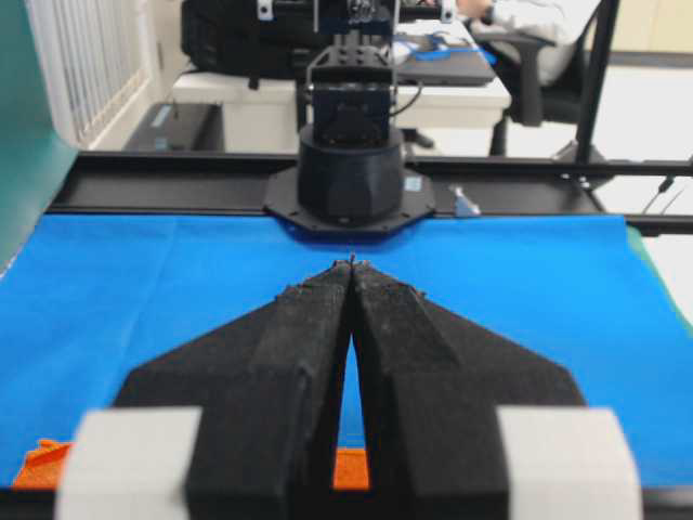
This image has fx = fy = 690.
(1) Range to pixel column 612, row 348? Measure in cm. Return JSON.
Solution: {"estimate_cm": 62.0}
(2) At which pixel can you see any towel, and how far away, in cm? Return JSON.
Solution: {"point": [43, 465], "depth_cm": 49.9}
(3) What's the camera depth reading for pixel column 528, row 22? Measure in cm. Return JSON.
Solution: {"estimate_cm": 206.7}
